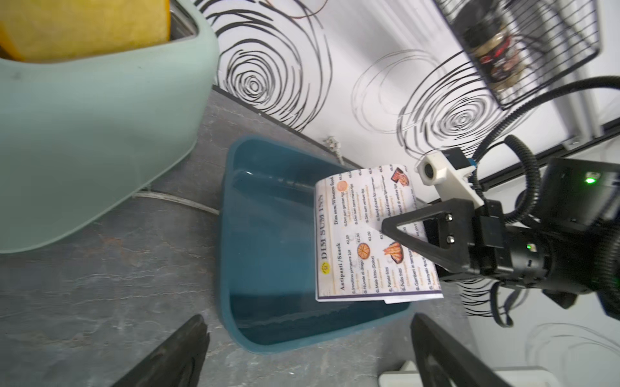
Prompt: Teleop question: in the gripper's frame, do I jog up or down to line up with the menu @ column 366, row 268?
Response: Down.

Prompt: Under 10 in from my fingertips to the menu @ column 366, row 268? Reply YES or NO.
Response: YES.

